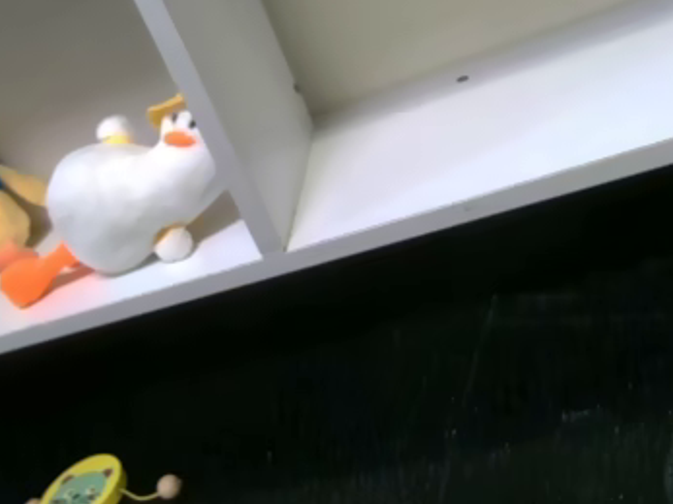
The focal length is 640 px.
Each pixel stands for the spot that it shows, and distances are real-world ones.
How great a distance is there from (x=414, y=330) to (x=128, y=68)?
0.870 ft

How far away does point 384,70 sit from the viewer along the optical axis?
0.46m

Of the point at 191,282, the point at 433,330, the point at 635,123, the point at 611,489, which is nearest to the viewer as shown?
the point at 611,489

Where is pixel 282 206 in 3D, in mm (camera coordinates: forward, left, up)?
(338, 29, 25)

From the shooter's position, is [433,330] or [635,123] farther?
[433,330]

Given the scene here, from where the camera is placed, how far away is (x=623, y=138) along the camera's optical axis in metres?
0.29

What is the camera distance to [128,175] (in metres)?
0.34

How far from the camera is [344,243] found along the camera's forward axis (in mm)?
315

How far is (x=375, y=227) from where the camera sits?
309 millimetres

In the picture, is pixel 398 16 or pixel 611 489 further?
pixel 398 16

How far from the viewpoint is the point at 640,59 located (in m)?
0.36

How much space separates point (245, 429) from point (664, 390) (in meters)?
0.21

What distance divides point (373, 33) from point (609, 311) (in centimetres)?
24.4

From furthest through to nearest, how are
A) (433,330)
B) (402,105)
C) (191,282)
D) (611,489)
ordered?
(402,105)
(433,330)
(191,282)
(611,489)

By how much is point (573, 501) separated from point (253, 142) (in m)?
0.21

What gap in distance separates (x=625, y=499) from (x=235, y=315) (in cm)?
28.3

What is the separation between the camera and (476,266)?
407 mm

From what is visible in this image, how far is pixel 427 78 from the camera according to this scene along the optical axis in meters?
0.46

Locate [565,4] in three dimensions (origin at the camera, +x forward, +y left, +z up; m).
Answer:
(0.434, -0.155, 0.169)

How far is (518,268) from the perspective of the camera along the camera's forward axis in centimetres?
39.0

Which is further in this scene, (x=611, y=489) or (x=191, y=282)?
(x=191, y=282)

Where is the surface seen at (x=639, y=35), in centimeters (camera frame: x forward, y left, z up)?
(38.3, -18.0, 12.9)

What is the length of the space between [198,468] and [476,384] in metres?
0.15
